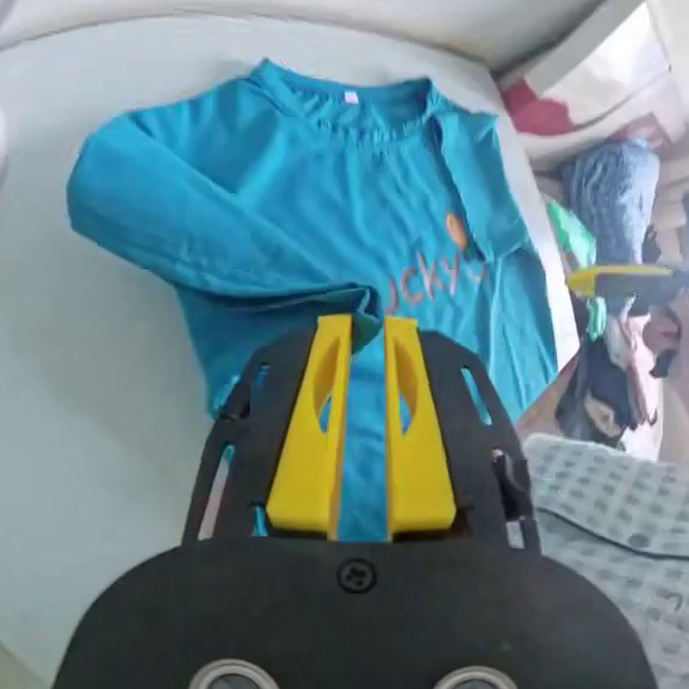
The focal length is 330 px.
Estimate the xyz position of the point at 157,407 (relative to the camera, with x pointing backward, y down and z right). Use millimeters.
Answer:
(-244, 51, -149)

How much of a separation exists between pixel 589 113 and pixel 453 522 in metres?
0.998

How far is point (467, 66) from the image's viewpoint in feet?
1.494

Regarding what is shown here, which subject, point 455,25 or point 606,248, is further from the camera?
point 606,248

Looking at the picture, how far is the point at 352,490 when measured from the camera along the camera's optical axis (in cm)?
31.8

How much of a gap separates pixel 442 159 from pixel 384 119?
9.5 cm

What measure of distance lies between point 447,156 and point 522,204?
190 mm

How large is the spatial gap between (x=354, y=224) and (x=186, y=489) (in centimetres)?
28.8

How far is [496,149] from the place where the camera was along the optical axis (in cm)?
42.7

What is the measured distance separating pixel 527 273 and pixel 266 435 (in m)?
0.501

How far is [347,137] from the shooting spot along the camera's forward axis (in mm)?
322

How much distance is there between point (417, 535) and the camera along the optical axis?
6.2 cm

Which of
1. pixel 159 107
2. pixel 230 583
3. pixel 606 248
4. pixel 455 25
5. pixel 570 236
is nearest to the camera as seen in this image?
pixel 230 583

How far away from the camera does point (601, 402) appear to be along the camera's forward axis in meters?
0.898

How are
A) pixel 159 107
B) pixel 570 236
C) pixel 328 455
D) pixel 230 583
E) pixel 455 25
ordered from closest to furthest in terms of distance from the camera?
pixel 230 583 < pixel 328 455 < pixel 159 107 < pixel 455 25 < pixel 570 236

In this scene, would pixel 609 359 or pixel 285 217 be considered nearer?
pixel 285 217

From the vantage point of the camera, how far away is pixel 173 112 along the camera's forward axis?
0.769 ft

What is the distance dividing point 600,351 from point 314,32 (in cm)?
116.4

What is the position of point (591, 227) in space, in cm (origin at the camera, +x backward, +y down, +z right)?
(-96.9, -42.1, 90.8)

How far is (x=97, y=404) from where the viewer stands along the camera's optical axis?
22.1cm

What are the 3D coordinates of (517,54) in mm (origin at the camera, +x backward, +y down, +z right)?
(-452, -580, 340)

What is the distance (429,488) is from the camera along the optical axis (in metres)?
0.067

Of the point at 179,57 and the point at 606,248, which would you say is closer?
the point at 179,57
